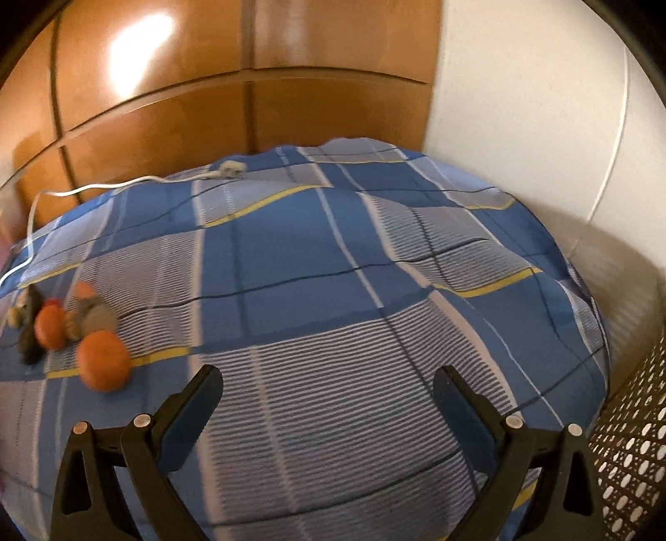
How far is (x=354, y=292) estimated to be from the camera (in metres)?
0.19

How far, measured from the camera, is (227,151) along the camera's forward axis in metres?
0.39

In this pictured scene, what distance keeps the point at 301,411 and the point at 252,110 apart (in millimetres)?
459

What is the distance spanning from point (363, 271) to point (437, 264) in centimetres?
7.2

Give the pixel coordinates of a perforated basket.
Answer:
[629, 450]

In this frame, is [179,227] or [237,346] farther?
[179,227]

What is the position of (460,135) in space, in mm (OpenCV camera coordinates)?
(276, -323, 407)

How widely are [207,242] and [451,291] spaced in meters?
0.23

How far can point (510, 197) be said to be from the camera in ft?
1.05

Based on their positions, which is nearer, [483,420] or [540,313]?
[483,420]

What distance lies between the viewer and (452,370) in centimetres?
9.2

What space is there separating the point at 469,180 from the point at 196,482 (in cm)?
51.0

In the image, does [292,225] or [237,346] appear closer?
[237,346]

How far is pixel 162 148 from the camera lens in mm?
336

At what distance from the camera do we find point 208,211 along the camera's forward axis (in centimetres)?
25.4

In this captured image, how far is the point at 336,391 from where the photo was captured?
138 millimetres

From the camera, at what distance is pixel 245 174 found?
1.052 feet

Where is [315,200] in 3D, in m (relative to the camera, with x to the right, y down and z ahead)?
(-0.011, -0.088, 0.238)
